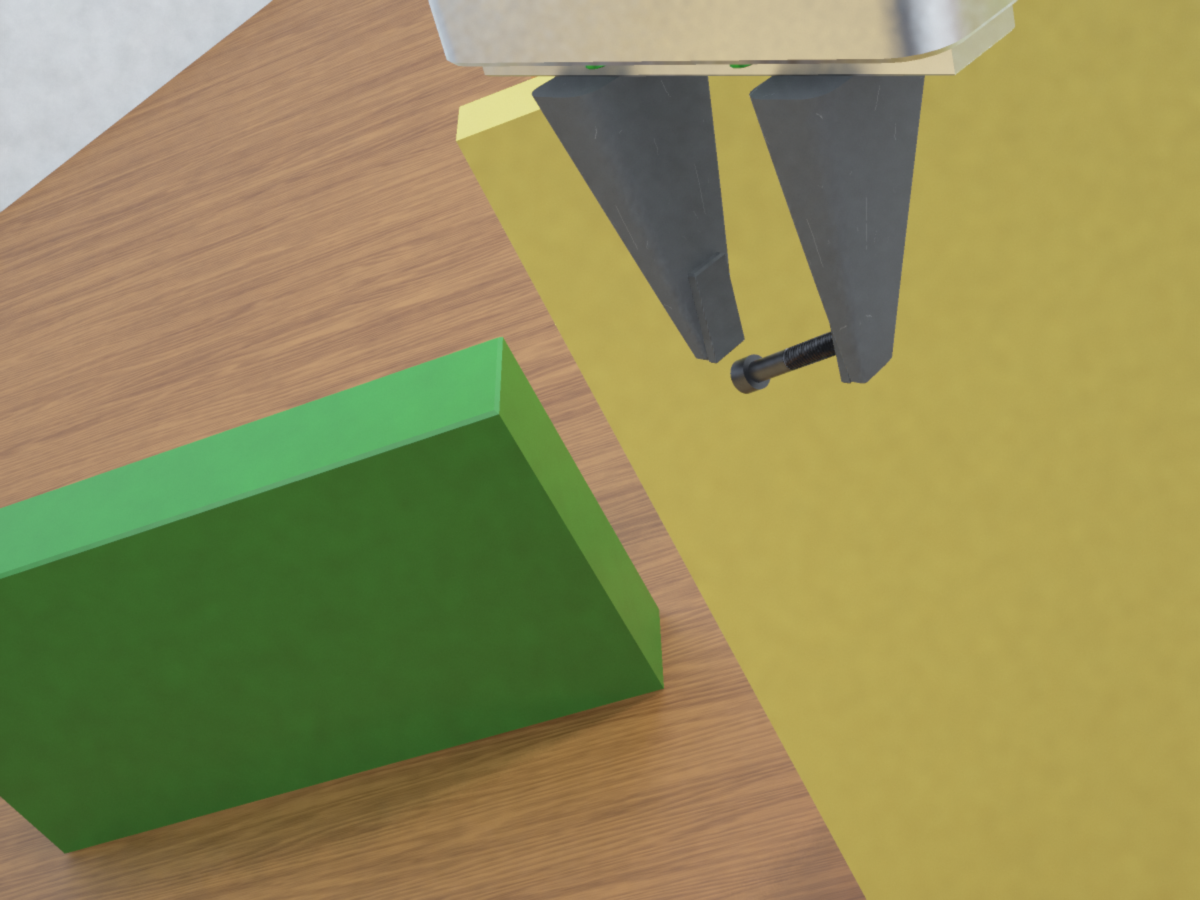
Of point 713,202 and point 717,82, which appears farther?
point 717,82

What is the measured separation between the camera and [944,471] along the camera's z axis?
1.792 ft

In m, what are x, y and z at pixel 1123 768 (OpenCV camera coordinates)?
(0.223, 0.135, 0.662)

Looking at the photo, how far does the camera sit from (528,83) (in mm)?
463

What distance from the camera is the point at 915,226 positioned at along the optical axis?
0.478 m

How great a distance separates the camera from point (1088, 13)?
0.432 meters

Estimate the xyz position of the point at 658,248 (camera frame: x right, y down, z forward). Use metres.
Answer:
(0.012, -0.041, 0.315)

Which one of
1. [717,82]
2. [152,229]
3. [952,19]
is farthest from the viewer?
[152,229]

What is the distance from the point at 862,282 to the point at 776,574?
11.75 inches

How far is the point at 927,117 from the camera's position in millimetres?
453

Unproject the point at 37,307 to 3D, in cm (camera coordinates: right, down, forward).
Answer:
(-120.5, -30.5, 333.6)

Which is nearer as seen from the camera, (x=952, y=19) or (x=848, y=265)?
(x=952, y=19)

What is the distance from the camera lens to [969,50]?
0.828 feet

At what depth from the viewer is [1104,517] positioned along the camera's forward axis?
1.845ft

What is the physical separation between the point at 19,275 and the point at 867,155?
11.487 feet

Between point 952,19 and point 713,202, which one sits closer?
point 952,19

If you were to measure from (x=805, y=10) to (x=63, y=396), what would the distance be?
2.959 m

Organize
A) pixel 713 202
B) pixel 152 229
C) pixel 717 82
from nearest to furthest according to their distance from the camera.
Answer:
pixel 713 202, pixel 717 82, pixel 152 229

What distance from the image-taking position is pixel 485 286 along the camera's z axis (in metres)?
2.691

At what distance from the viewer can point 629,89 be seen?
0.986ft

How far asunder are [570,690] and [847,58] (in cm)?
167.2

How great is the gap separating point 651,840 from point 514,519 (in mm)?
393

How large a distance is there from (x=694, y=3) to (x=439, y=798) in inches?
68.09
